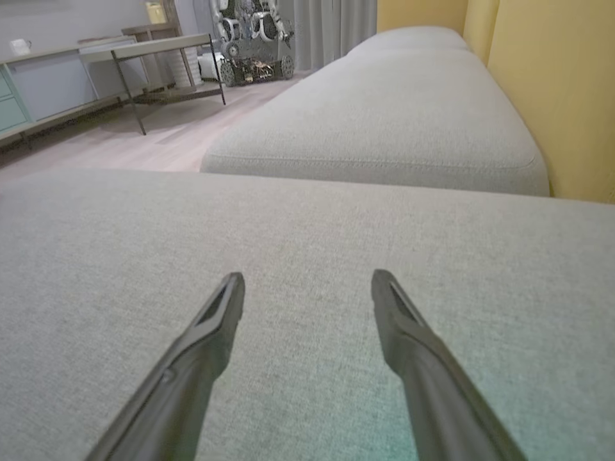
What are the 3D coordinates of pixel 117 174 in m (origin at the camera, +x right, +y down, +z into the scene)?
(-0.243, -0.072, 0.405)

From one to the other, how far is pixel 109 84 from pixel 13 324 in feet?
8.94

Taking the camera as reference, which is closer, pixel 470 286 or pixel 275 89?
pixel 470 286

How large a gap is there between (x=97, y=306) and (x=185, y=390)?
15.7 centimetres

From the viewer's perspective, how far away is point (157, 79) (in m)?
3.12

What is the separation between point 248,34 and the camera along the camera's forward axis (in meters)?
3.14

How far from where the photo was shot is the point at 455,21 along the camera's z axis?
7.252 feet

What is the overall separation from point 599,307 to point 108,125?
2.74 meters

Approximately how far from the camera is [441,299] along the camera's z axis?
0.541 feet

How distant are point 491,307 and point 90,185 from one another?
42.3 cm

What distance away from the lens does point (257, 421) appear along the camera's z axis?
0.393 feet

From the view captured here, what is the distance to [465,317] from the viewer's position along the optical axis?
0.15 m

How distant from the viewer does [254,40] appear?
10.101ft

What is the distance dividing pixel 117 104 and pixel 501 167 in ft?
10.37

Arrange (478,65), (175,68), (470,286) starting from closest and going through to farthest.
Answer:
1. (470,286)
2. (478,65)
3. (175,68)

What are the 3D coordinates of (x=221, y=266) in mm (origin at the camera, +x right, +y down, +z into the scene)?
(-56, 23, 204)

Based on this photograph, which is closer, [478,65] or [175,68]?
[478,65]

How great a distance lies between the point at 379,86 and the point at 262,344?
2.213 ft

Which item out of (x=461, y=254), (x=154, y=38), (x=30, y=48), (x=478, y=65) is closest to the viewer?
(x=461, y=254)

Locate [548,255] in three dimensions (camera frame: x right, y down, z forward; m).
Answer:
(0.148, 0.016, 0.192)

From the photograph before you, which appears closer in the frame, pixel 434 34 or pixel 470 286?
pixel 470 286

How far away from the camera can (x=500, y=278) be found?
6.95 inches

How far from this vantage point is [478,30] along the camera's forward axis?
137.9cm
